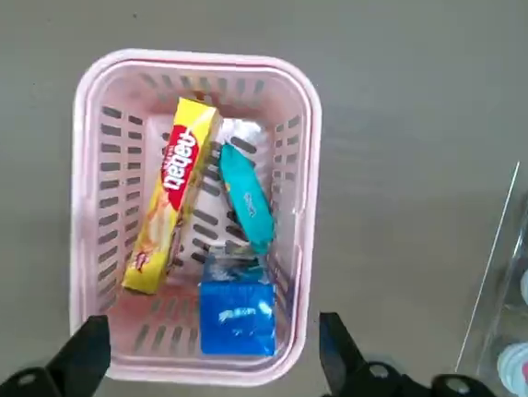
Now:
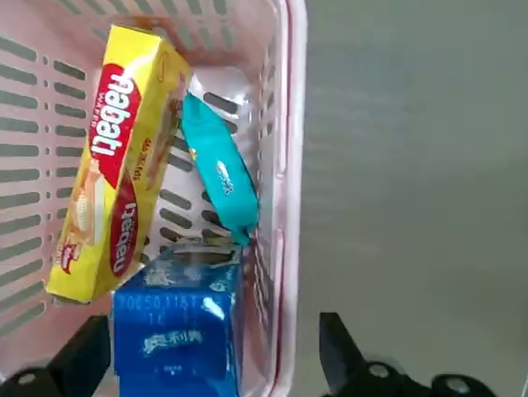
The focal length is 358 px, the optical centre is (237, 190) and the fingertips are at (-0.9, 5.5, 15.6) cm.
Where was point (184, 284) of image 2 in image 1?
[242, 280]
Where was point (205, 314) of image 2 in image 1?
[258, 298]
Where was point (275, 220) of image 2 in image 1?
[296, 239]
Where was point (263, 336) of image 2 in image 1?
[281, 316]
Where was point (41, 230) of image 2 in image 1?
[118, 240]
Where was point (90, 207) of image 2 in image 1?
[160, 225]
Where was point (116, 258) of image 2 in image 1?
[169, 261]
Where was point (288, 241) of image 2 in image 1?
[305, 253]
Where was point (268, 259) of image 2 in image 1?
[287, 264]
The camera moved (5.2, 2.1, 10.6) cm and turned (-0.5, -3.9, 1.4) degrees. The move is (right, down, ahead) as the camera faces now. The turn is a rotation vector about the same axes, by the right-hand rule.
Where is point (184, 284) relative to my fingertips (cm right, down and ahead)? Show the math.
Match in image 1: (242, 280)
Lens distortion: small
With the camera's turn undone = (242, 280) rotated by (0.5, 3.9, -1.4) degrees = (269, 277)
Parallax in x = 269 − 184 = 85 px
Pixels from centre = 269 − 237 = 32 px
Depth = (focal length × move right − pixels from centre × move ahead) ÷ parallax = (358 × 5.2 − 32 × 10.6) ÷ 85 = (1861.6 − 339.2) ÷ 85 = 1522.4 ÷ 85 = 17.9 cm
Right of the camera = (x − centre x) × depth ÷ focal length = (184 − 237) × 17.9 ÷ 358 = -2.6 cm
Down from the camera = (y − centre y) × depth ÷ focal length = (284 − 190) × 17.9 ÷ 358 = 4.7 cm
From the fingertips = (right, down, depth) − fingertips = (-2.6, 4.7, 17.9) − (-0.9, 5.5, 15.6) = (-1.7, -0.8, 2.3) cm
Would closing now pinch that exact spot? no
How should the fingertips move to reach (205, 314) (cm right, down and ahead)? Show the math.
Match in image 1: (258, 298)
Lens distortion: small
With the camera's turn undone = (258, 298) rotated by (0.5, 3.9, -1.4) degrees = (285, 294)
Parallax in x = 285 − 205 = 80 px
Pixels from centre = 285 − 237 = 48 px
Depth = (focal length × move right − pixels from centre × move ahead) ÷ parallax = (358 × 5.2 − 48 × 10.6) ÷ 80 = (1861.6 − 508.8) ÷ 80 = 1352.8 ÷ 80 = 16.9 cm
Right of the camera = (x − centre x) × depth ÷ focal length = (205 − 237) × 16.9 ÷ 358 = -1.5 cm
Down from the camera = (y − centre y) × depth ÷ focal length = (314 − 190) × 16.9 ÷ 358 = 5.9 cm
From the fingertips = (right, down, depth) − fingertips = (-1.5, 5.9, 16.9) − (-0.9, 5.5, 15.6) = (-0.6, 0.4, 1.3) cm
Would closing now pinch that exact spot? maybe
